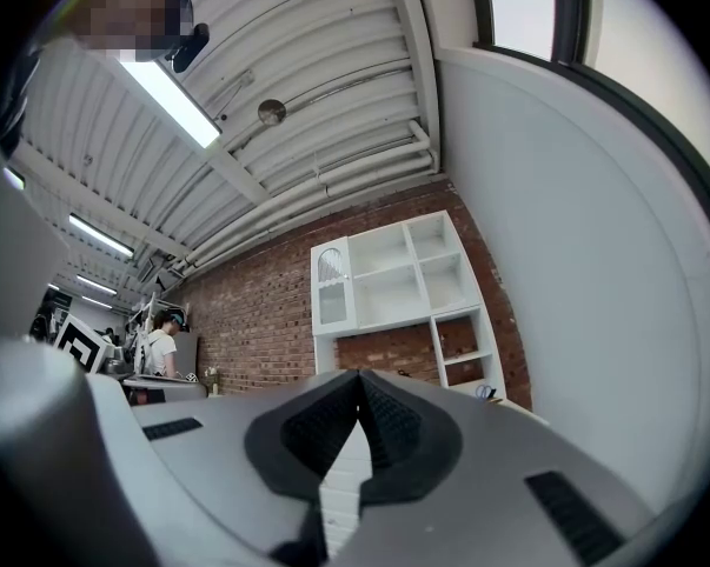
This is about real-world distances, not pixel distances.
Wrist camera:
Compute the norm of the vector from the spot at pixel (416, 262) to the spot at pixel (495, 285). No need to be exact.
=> Best guess: 63 centimeters.
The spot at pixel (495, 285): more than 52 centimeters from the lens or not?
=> yes
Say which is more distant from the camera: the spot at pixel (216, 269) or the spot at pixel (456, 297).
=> The spot at pixel (216, 269) lies farther out.
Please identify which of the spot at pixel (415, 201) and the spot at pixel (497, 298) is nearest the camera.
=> Closer: the spot at pixel (497, 298)
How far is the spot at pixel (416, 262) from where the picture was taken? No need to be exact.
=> It's about 99 centimeters away.
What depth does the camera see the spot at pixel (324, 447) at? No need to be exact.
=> The spot at pixel (324, 447) sits about 7 centimeters away.
